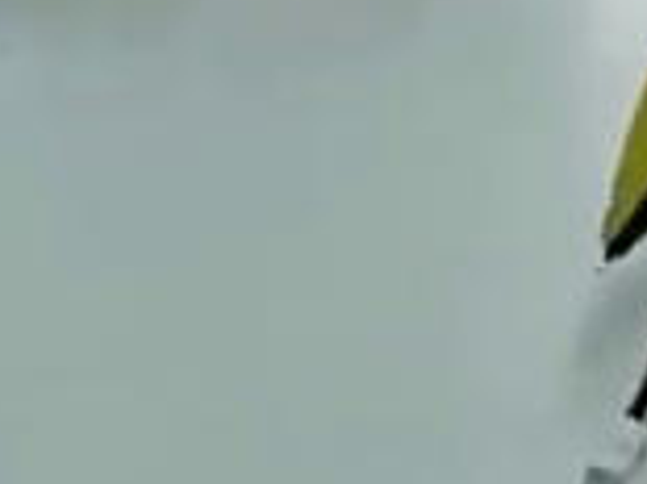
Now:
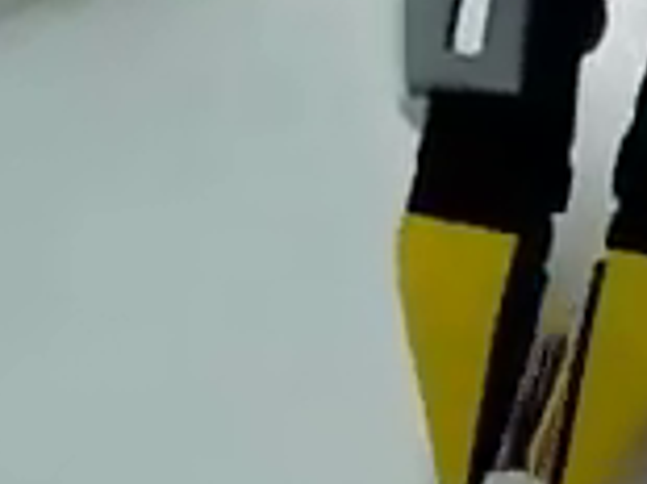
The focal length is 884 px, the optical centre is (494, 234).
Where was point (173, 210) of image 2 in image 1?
[383, 174]
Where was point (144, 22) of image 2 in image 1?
out of view
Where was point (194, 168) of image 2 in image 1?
[406, 143]
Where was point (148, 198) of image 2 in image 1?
[359, 156]
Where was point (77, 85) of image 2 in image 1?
[296, 34]
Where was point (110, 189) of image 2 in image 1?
[323, 138]
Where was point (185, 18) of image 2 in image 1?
[406, 3]
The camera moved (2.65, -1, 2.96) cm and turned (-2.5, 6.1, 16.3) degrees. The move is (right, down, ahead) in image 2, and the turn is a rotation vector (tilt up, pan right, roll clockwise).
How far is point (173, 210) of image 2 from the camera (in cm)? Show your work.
In image 1: (383, 174)
Lens distortion: too large to triangulate
Estimated depth: about 27.3 cm
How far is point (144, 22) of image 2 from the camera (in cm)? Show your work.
In image 1: out of view, so can't triangulate
Estimated depth: about 43.8 cm
